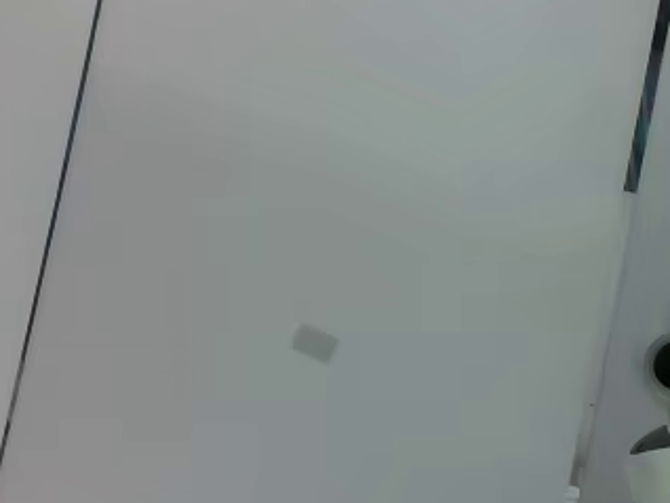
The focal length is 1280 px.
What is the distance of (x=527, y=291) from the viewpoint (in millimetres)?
885

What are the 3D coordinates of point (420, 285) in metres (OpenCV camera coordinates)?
(0.059, 0.023, 0.884)

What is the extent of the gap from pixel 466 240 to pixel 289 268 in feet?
0.406

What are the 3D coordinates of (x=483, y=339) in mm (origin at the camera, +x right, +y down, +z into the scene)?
(102, 61, 879)

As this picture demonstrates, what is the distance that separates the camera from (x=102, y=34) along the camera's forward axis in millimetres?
885

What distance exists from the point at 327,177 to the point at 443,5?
149 millimetres

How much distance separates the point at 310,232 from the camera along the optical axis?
887mm

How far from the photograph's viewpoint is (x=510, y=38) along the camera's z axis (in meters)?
0.910

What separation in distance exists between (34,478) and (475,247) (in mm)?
333

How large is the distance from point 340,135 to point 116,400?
235 millimetres

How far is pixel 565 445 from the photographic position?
86.9cm

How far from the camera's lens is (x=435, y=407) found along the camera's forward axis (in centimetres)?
87.3

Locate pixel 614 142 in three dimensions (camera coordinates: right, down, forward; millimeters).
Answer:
(198, -78, 903)

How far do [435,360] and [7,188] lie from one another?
0.977 ft

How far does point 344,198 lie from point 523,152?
13.1cm

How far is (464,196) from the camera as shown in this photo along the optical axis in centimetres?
89.3

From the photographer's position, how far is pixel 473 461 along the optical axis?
868 mm

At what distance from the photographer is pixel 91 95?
2.900 feet
